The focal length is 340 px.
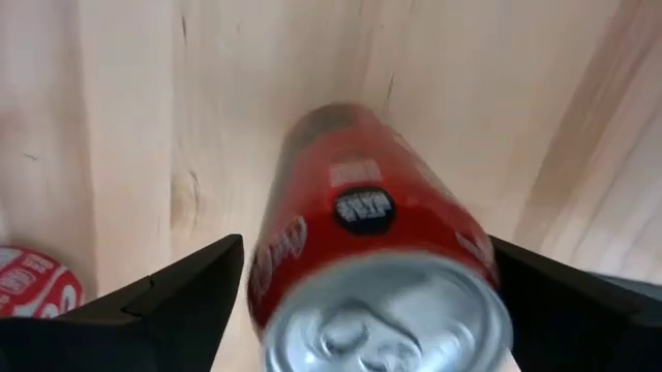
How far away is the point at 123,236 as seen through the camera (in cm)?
19.4

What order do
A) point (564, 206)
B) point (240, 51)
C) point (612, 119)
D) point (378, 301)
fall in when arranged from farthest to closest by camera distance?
point (564, 206) → point (612, 119) → point (240, 51) → point (378, 301)

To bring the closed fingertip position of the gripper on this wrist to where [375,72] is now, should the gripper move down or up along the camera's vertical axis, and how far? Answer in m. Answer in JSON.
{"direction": "up", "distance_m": 0.074}

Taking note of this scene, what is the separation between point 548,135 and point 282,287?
0.572 ft

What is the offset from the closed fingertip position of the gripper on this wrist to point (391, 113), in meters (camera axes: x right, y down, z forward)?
(0.021, -0.056, 0.062)

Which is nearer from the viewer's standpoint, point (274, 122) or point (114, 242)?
point (274, 122)

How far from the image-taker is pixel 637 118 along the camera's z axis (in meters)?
0.18

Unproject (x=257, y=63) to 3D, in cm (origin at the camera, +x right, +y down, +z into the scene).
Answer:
(-3.4, -5.9, 15.9)

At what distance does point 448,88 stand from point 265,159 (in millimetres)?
100

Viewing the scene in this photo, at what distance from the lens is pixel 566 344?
2.75 inches

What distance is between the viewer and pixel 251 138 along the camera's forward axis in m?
0.17

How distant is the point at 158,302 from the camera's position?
0.06 meters

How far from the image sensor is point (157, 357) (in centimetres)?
6.2

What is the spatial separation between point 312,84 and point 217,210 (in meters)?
0.09

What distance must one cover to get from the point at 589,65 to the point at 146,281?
209 millimetres

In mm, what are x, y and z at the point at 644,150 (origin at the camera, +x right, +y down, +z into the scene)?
(175, -21, 186)

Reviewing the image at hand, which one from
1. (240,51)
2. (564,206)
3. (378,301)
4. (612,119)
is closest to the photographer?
(378,301)

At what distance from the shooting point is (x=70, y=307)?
0.19m

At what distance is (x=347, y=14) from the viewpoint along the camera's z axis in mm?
152

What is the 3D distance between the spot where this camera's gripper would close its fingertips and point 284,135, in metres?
0.09

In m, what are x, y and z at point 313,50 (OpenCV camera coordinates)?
(-0.007, -0.064, 0.158)

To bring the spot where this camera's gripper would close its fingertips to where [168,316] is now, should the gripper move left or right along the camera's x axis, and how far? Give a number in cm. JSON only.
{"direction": "left", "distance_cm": 4.2}

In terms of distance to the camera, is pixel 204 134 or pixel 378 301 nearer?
pixel 378 301

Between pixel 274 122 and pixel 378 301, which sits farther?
pixel 274 122

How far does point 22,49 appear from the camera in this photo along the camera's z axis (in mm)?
153

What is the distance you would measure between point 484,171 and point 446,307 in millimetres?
133

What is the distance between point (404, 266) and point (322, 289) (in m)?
0.02
